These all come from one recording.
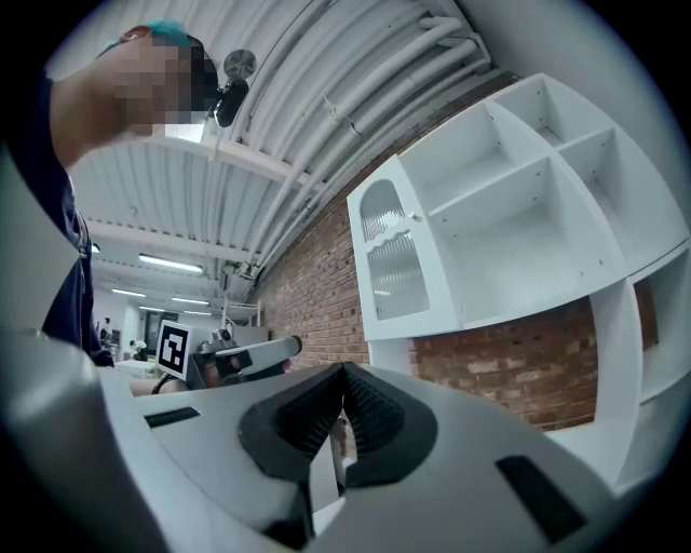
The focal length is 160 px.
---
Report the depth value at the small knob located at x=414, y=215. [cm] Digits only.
42.9

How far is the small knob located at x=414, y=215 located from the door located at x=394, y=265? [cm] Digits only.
15.9

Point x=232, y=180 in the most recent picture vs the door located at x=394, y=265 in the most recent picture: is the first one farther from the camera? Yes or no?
yes

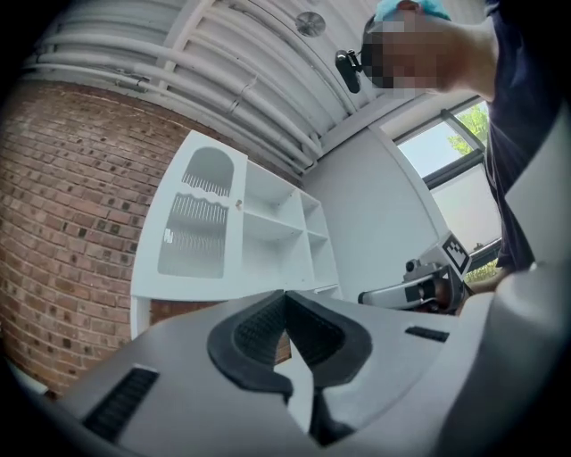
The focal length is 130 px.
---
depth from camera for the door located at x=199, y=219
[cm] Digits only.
37.8

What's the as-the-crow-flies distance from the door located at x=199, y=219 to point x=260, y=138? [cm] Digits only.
108.5

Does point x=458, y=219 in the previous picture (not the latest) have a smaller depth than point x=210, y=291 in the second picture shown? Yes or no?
no

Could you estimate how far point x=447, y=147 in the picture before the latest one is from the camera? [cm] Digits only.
47.4

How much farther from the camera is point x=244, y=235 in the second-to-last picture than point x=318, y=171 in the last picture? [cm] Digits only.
75.4

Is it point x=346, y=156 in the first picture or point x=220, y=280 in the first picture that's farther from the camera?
point x=220, y=280 in the first picture

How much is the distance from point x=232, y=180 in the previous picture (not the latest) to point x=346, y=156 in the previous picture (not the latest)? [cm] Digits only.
128.8

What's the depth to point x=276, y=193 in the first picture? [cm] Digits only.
169.4

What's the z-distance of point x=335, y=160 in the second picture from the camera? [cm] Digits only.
141.5

